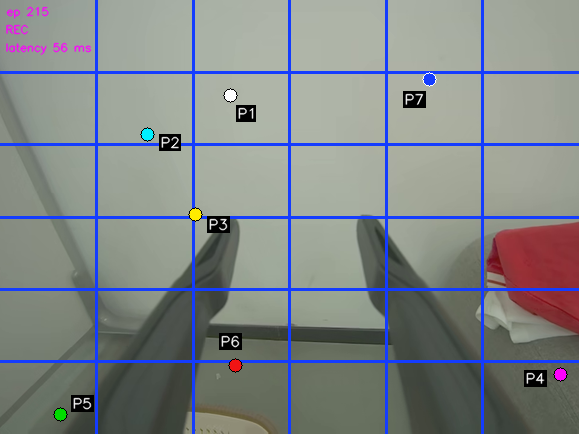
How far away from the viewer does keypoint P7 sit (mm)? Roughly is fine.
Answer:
Maybe 452 millimetres.
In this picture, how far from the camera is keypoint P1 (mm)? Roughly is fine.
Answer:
525 millimetres from the camera.
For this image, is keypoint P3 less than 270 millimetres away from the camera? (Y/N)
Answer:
N
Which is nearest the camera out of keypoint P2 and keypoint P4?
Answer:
Keypoint P4 is in front.
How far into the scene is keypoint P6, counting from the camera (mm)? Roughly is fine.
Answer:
The depth is 722 millimetres.
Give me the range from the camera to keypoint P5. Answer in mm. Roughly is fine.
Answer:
Estimated at 657 millimetres.
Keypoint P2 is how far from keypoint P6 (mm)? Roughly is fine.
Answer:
I get 563 millimetres.
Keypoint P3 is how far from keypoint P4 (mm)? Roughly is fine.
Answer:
That's roughly 612 millimetres.
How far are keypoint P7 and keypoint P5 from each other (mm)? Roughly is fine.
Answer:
Approximately 1014 millimetres.
